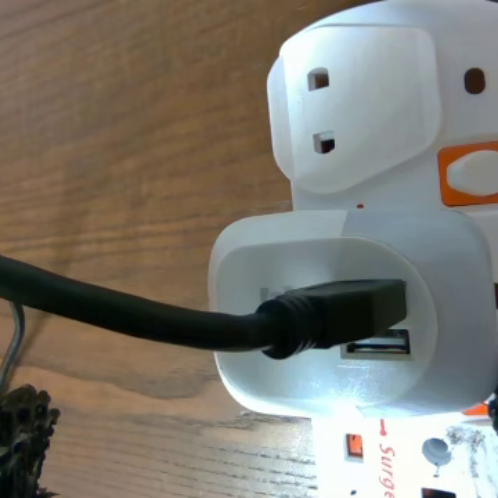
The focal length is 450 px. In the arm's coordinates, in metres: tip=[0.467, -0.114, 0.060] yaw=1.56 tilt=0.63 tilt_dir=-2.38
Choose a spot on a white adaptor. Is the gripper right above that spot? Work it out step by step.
White adaptor: at (400, 80)
Going straight down, the gripper lands at: (275, 395)
Offset right in the picture ~ 0.024 m
Offset up in the picture ~ 0.078 m
Picture right, in the arm's axes = (cos(yaw), sin(yaw)) = (cos(1.56), sin(1.56)) = (0.011, 1.000)
Picture up, in the arm's axes = (-sin(yaw), cos(yaw)) = (-1.000, 0.011)
Move = offset right * picture right + offset up * picture up = 0.024 * (0.011, 1.000) + 0.078 * (-1.000, 0.011) = (-0.078, 0.025) m
Target = tip + move = (0.467, -0.114) + (-0.078, 0.025) = (0.389, -0.089) m
Distance to move = sqrt((-0.078)**2 + 0.025**2) = 0.082 m
Lined up (within 0.02 m)? 0.082 >= 0.02, so no
